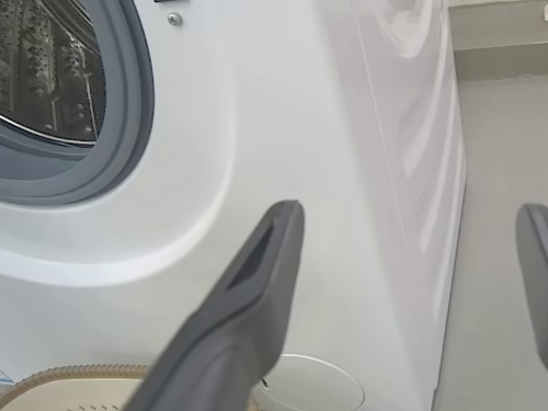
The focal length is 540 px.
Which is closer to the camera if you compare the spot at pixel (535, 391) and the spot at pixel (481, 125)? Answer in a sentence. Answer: The spot at pixel (535, 391) sits closer.
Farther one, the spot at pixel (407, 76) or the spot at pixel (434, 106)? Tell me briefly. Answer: Farther: the spot at pixel (434, 106)
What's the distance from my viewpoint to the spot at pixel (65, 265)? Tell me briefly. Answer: 54.6 centimeters or so.
